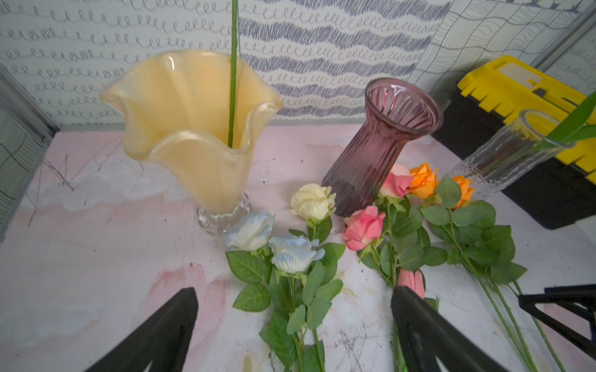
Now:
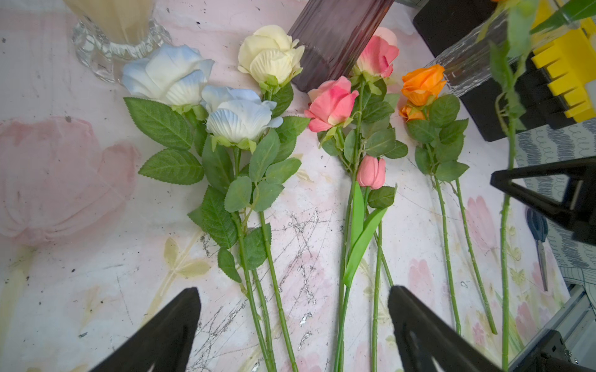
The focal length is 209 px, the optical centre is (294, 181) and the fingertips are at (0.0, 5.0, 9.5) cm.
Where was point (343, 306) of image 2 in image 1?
out of view
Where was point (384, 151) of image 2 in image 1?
[417, 265]
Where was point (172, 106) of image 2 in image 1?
[251, 251]
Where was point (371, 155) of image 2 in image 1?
[406, 269]
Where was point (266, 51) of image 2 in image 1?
[309, 201]
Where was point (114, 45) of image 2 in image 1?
[219, 215]
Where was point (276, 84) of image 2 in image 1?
[317, 221]
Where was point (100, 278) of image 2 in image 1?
out of view
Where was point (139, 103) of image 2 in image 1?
[232, 254]
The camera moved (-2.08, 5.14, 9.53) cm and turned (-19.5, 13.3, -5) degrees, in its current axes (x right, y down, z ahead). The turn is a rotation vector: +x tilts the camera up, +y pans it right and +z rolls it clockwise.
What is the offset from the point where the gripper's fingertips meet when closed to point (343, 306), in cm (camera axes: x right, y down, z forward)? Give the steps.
Same point in image 1: out of view, so can't triangulate
Depth by eye ≈ 25.0 cm
Right of the camera ≈ 5.8 cm
Down from the camera ≈ 14.0 cm
From the fingertips = (right, down, depth) − fingertips = (5.8, 14.0, 25.0) − (0.0, 5.0, 9.5) = (5.8, 9.0, 15.5) cm
Between the fingers? no
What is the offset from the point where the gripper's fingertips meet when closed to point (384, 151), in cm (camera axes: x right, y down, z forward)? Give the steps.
Same point in image 1: (417, 265)
Lens distortion: small, but non-square pixels can throw off triangulation
Depth by eye ≈ 27.8 cm
Right of the camera ≈ 12.0 cm
Down from the camera ≈ -3.7 cm
From the fingertips = (right, down, depth) − fingertips = (12.0, -3.7, 27.8) − (0.0, 5.0, 9.5) = (12.0, -8.7, 18.3) cm
Between the fingers? no
